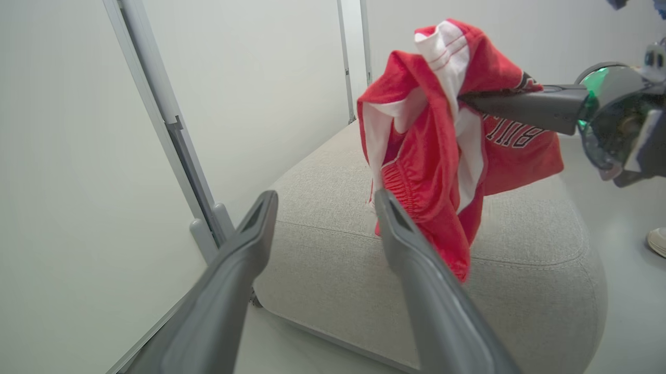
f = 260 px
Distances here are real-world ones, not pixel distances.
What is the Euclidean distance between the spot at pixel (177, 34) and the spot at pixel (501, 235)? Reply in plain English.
The spot at pixel (501, 235) lies at a distance from the spot at pixel (177, 34) of about 75.6 cm.
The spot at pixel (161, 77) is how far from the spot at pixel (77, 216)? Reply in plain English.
The estimated distance from the spot at pixel (161, 77) to the spot at pixel (77, 216) is 33.1 cm.
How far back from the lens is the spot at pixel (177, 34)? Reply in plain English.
The estimated depth of the spot at pixel (177, 34) from the camera is 58.7 cm.
